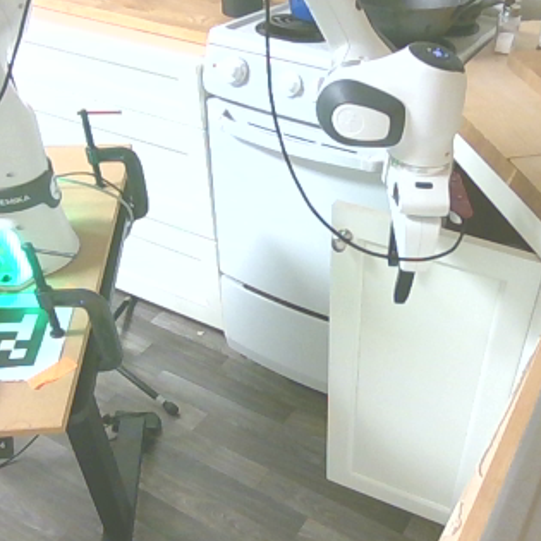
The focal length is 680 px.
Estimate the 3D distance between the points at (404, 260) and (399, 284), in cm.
9.0
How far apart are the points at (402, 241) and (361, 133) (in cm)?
14.1
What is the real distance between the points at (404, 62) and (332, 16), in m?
0.14
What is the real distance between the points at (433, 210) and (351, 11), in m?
0.27
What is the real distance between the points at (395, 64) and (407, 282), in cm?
29.7
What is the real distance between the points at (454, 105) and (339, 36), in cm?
18.8
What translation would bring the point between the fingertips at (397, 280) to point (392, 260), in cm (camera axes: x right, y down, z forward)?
-0.6, -3.1, 2.6
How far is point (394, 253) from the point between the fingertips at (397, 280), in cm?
4.5
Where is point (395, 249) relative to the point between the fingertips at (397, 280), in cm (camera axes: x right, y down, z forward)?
-0.2, -4.6, 1.4
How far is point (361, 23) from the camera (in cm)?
85.7
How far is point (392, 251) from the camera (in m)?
1.01
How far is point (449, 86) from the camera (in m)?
0.77
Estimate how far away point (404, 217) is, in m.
0.83
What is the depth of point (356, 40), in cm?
86.5
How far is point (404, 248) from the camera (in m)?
0.84
